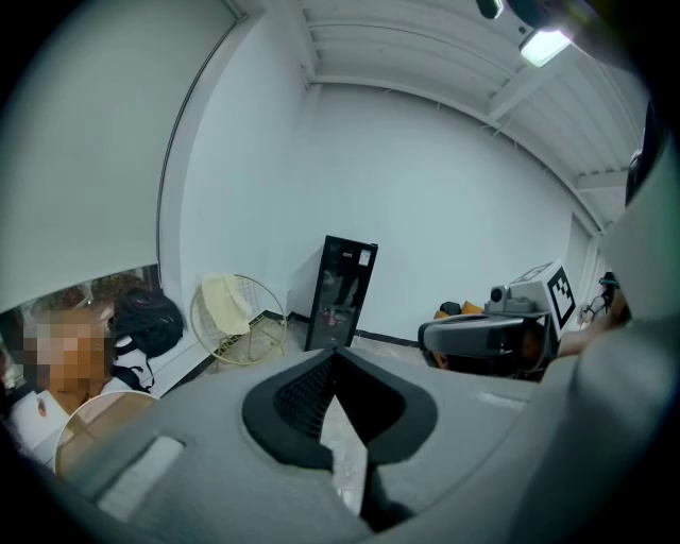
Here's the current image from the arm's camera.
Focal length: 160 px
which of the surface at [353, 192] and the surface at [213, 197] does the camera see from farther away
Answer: The surface at [353, 192].
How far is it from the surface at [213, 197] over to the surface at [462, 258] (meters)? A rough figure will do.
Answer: Roughly 2.2 meters.
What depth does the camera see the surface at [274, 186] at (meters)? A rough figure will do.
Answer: Roughly 1.3 meters.
